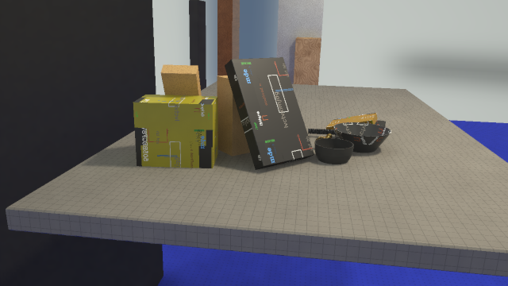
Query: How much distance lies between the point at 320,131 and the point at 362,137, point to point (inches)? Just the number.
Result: 5
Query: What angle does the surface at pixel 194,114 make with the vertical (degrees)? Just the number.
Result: 0
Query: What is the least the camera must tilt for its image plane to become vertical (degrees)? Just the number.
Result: 16
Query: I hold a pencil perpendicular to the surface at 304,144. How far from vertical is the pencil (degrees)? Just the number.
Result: 59
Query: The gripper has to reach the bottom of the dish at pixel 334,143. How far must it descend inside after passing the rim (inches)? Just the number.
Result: 1
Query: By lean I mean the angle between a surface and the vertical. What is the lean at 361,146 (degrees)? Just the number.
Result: 33
